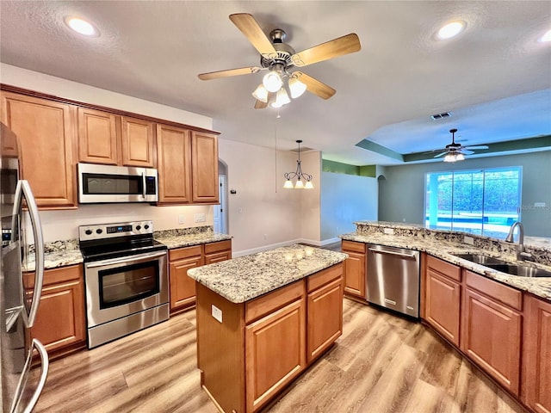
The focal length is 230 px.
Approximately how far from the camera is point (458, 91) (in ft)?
8.90

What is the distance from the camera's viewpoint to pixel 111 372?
77.1 inches

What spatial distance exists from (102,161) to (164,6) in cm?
173

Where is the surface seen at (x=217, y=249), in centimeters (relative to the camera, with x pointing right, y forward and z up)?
(-79, 315, -59)

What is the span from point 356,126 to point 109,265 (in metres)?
4.05

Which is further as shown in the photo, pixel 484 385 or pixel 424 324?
pixel 424 324

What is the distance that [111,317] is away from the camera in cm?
234

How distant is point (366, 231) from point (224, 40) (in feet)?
10.4

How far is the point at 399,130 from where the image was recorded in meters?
5.06

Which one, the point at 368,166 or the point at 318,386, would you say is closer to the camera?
the point at 318,386

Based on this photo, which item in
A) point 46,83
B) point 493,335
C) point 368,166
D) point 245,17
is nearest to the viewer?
point 245,17

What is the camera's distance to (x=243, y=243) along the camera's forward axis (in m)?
5.49

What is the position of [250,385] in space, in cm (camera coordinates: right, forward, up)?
(-16, 145, -111)

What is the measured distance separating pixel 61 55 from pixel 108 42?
1.82 feet

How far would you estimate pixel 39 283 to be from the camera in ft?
4.08

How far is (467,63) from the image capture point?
2.13 metres

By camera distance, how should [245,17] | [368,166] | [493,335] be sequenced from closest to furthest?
[245,17]
[493,335]
[368,166]

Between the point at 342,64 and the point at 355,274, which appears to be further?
the point at 355,274

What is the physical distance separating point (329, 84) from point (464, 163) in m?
7.65

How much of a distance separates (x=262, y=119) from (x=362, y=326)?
126 inches

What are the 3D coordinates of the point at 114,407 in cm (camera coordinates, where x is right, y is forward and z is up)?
(-114, 164, -142)

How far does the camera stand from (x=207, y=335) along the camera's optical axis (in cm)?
169

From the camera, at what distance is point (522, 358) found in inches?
63.1
